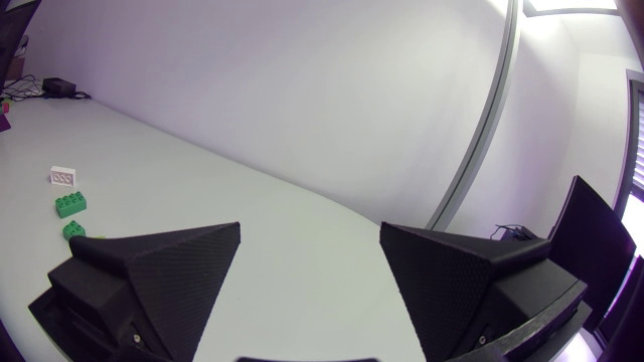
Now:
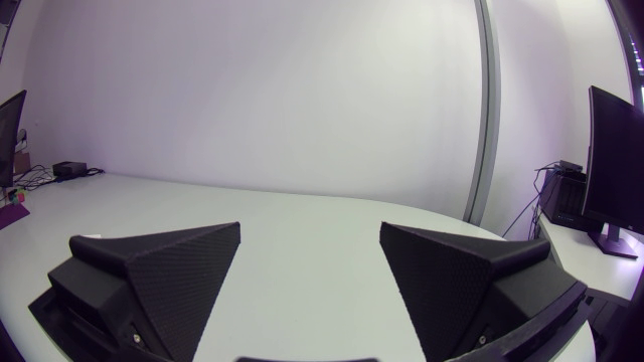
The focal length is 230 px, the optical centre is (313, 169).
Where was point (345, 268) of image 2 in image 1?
[297, 259]
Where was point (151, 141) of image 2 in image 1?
[147, 82]
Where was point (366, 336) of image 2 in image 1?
[302, 325]
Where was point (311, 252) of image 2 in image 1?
[270, 236]
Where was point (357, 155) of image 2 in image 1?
[337, 154]
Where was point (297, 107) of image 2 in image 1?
[295, 91]
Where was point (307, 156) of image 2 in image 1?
[290, 140]
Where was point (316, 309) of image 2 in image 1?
[264, 290]
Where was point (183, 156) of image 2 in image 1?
[173, 106]
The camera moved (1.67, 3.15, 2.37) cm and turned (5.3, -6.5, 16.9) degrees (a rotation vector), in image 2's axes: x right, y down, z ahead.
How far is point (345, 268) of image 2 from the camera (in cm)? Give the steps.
Match in image 1: (297, 259)
Lens distortion: too large to triangulate
Depth ≈ 37.8 cm
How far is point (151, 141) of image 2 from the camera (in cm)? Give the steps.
Match in image 1: (147, 82)
Lens distortion: too large to triangulate
Depth ≈ 75.0 cm
